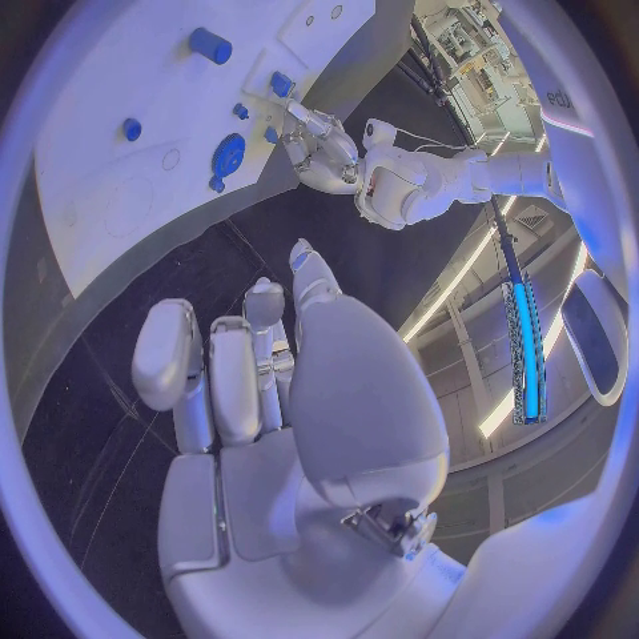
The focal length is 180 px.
The range from the camera to point (454, 385) is 222cm.
Between point (462, 296) and point (360, 284), the one closer to the camera is point (360, 284).
Of point (408, 276) and point (451, 422), the one in front from the camera's view is point (408, 276).
The scene depth at point (353, 246) is 112cm.
The z-distance from the camera to point (385, 264) is 115cm.
